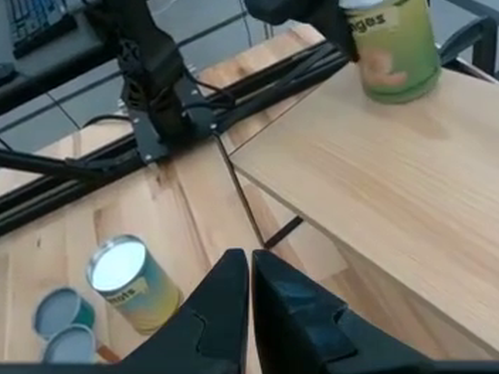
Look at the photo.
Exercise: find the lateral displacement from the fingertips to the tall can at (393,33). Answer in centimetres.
13.5 cm right

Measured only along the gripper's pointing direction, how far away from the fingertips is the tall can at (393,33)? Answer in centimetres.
28.3 cm

